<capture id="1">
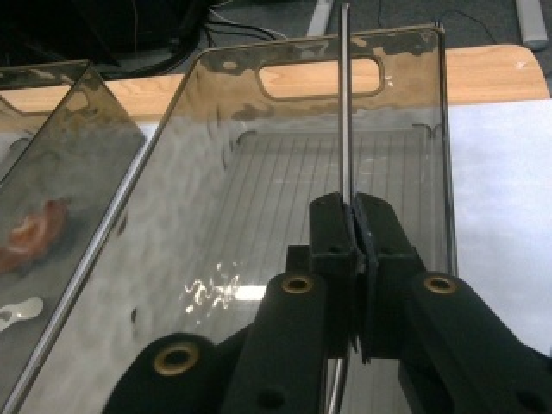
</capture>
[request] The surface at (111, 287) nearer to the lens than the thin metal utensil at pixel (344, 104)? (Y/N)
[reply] N
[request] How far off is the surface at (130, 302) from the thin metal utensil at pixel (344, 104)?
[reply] 153 millimeters
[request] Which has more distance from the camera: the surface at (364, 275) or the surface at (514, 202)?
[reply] The surface at (514, 202)
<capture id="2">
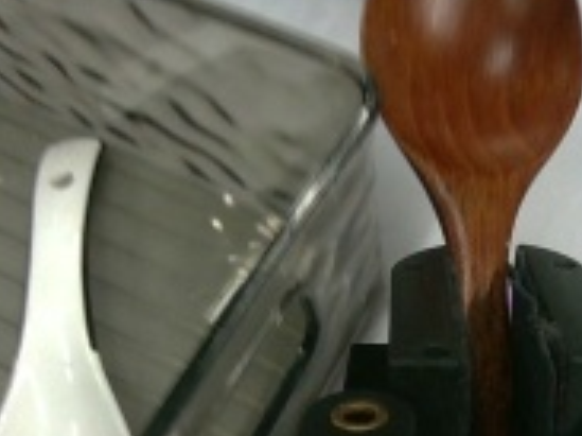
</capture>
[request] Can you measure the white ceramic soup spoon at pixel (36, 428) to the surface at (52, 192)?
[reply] 63 millimeters
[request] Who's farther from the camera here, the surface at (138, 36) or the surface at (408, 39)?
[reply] The surface at (138, 36)
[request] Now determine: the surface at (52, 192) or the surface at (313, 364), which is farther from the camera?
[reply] The surface at (52, 192)
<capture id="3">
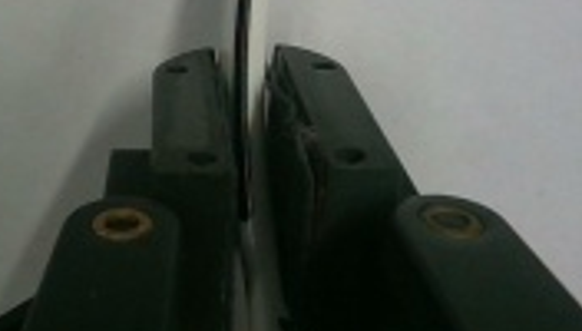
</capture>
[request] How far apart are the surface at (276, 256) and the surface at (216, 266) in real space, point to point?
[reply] 14 millimeters
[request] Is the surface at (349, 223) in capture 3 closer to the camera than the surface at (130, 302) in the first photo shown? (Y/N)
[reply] Y
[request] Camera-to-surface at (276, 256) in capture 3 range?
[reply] 90 millimeters
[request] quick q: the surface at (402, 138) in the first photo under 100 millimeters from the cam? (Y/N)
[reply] N
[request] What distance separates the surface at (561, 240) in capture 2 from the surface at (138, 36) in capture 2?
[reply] 118 millimeters
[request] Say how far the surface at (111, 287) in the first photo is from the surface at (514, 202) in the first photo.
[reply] 225 millimeters
